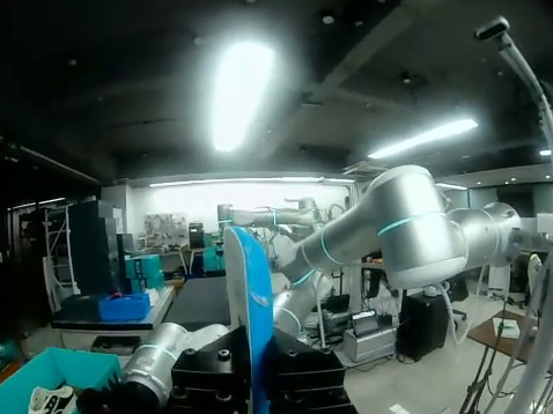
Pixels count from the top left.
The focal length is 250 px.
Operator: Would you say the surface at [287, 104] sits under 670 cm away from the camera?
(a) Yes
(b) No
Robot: a
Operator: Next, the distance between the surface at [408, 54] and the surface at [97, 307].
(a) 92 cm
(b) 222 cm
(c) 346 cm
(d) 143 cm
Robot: c
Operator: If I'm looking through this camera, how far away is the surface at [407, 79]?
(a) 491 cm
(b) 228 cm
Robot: b
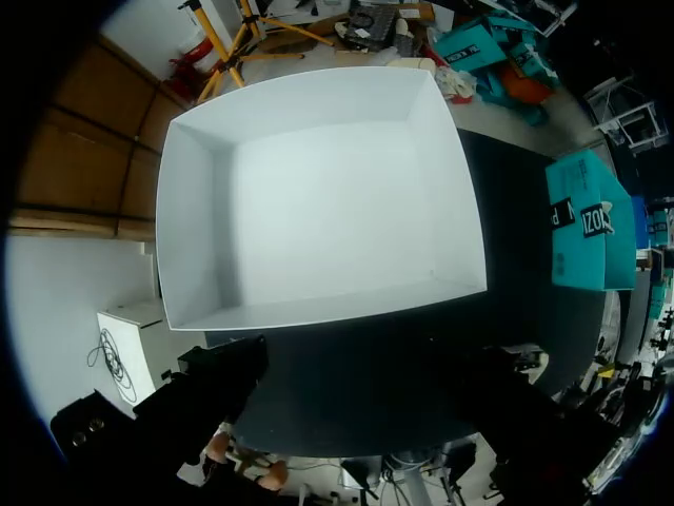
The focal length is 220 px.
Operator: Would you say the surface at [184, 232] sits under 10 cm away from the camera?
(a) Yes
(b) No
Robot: b
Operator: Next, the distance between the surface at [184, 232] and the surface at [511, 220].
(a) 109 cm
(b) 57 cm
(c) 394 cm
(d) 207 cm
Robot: b
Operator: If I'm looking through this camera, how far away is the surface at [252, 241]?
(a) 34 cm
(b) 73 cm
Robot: a
